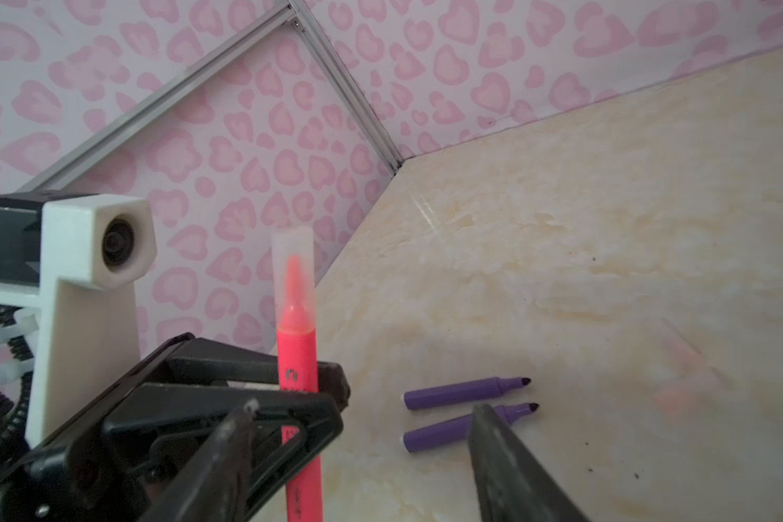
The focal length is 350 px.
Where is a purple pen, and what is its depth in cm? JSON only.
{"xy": [494, 387], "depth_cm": 29.9}
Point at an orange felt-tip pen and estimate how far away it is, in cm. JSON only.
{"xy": [293, 241], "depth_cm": 12.8}
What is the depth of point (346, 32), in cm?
72.8
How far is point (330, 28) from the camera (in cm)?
74.6
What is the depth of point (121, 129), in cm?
53.3
